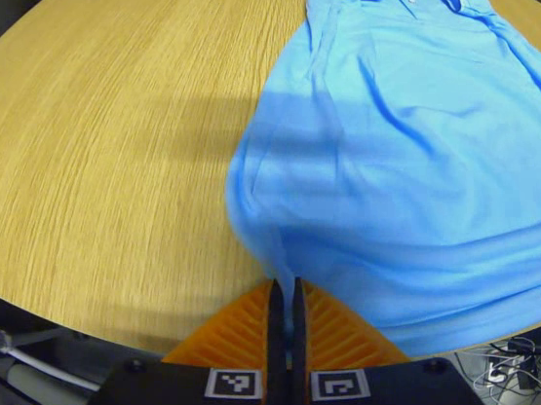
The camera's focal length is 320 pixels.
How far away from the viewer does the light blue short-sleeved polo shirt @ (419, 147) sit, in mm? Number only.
191

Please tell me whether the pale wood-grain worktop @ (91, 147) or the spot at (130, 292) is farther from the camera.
pale wood-grain worktop @ (91, 147)

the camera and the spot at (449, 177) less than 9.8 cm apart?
No.

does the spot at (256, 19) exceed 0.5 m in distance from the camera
No.

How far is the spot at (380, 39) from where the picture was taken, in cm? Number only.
23.9

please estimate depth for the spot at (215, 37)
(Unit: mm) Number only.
249

